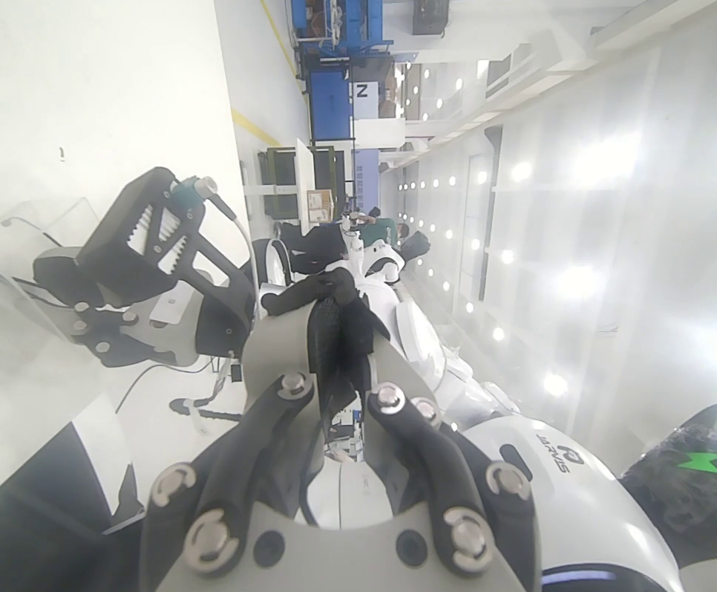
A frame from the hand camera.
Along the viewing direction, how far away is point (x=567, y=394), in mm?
Its depth is about 4492mm.

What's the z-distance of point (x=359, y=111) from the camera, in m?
Estimated at 6.089m.

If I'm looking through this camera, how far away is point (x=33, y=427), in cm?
It's 23.6cm away.

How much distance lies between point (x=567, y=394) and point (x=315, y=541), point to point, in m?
~5.414m

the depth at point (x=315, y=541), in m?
Roughly 0.059m.

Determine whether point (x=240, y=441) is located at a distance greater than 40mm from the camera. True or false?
true

